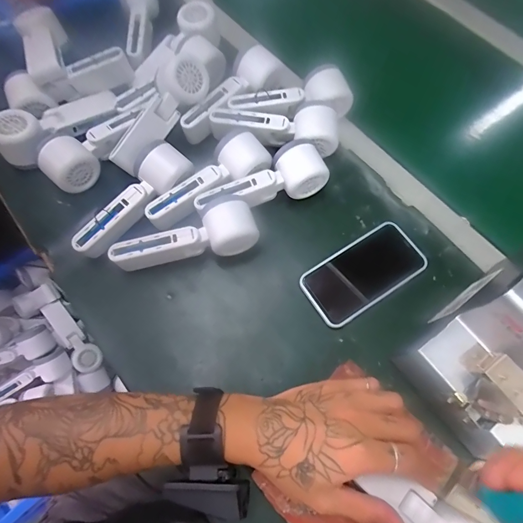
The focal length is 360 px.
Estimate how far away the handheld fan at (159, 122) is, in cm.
45.5
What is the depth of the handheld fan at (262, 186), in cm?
43.6
